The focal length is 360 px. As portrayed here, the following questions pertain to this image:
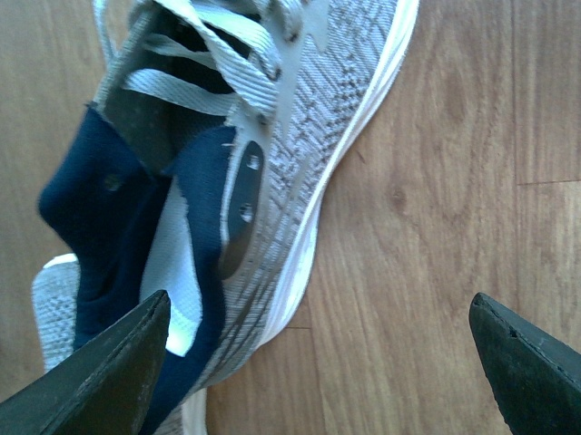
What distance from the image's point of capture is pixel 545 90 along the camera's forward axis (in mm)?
153

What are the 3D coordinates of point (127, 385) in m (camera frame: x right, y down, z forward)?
(-0.035, 0.035, 0.077)

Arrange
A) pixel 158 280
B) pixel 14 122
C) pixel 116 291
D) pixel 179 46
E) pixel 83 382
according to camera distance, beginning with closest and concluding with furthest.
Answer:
1. pixel 83 382
2. pixel 179 46
3. pixel 116 291
4. pixel 158 280
5. pixel 14 122

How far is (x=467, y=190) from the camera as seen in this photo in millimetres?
170

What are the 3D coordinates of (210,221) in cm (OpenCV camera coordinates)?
(-1.9, 0.0, 8.6)

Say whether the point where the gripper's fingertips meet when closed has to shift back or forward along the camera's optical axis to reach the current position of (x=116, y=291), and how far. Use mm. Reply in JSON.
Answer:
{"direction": "forward", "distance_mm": 38}

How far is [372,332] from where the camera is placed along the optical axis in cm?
19.8

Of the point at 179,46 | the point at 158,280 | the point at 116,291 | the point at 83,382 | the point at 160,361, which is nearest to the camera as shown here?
the point at 83,382

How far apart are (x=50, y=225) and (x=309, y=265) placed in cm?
12.3

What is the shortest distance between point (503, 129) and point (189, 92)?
0.445 feet

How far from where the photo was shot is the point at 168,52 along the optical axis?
0.366 feet

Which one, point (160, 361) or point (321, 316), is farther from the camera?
point (321, 316)

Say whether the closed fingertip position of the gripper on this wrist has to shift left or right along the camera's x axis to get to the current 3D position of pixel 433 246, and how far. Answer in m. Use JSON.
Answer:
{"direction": "right", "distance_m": 0.063}

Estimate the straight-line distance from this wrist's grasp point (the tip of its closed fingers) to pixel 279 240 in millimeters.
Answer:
36

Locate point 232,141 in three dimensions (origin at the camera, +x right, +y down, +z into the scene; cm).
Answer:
(-1.5, -2.0, 9.1)

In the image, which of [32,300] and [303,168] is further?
[32,300]

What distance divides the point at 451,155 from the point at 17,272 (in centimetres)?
29.7

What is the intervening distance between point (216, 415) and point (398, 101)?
222 millimetres

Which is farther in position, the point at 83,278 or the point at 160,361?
the point at 83,278

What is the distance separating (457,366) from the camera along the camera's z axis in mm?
188

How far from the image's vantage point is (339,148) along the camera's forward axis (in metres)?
0.151

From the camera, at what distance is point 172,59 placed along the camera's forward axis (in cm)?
11.5

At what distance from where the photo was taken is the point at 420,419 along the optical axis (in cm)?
20.0

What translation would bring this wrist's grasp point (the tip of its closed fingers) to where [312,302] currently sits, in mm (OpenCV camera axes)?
(5, 23, 104)

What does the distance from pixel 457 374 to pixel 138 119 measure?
0.193m

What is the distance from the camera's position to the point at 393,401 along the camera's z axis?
0.664 feet

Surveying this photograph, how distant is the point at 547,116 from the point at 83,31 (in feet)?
0.812
